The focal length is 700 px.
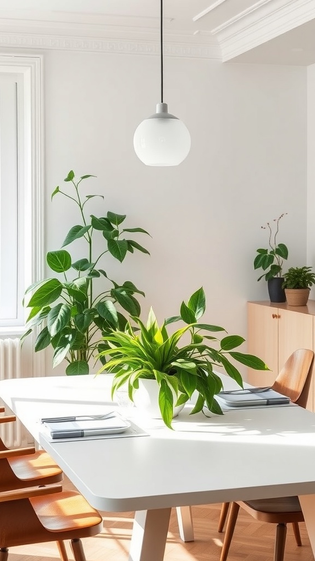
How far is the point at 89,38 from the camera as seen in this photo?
4.61m

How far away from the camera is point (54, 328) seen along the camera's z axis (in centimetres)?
404

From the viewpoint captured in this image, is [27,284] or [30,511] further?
[27,284]

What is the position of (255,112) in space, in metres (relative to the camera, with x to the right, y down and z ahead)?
(0.70, -1.20, 5.00)

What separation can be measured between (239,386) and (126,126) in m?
2.30

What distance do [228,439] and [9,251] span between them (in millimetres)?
2855

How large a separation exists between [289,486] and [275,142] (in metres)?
3.64

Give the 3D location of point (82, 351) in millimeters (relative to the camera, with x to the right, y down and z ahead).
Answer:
(-468, 444, 4402)

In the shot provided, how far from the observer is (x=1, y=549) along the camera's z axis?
2363mm

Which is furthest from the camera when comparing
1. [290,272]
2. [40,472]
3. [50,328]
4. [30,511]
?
[290,272]

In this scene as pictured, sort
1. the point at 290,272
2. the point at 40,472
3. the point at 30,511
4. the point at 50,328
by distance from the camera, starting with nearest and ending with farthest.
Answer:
1. the point at 30,511
2. the point at 40,472
3. the point at 50,328
4. the point at 290,272

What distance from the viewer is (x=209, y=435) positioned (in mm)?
2293

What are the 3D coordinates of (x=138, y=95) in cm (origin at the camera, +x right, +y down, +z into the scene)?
(-13, -124, 473)

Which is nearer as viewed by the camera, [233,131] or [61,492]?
[61,492]

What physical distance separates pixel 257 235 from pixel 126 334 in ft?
8.65

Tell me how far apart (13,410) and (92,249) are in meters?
2.07

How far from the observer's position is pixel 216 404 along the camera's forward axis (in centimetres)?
253

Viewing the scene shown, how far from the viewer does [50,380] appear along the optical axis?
3.25 m

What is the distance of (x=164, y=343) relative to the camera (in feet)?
8.16

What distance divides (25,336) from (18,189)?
40.7 inches

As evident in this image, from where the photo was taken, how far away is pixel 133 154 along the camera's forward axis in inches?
187

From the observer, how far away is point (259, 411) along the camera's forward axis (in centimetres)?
264

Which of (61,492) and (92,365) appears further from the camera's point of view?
(92,365)
